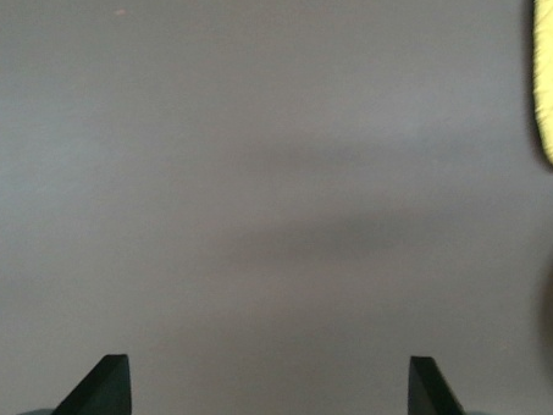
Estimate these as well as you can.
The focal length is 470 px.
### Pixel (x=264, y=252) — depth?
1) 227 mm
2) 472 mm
2) 472 mm

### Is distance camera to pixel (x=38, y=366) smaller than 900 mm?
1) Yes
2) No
1) Yes

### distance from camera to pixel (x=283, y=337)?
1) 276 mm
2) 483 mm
2) 483 mm

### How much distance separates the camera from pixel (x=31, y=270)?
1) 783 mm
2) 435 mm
2) 435 mm

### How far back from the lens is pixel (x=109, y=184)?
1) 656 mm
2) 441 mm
2) 441 mm

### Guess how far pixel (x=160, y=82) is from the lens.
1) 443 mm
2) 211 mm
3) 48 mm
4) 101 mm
1) 443 mm

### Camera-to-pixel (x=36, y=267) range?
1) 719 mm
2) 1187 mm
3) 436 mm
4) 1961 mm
3) 436 mm

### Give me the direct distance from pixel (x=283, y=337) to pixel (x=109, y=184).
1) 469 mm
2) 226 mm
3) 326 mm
2) 226 mm

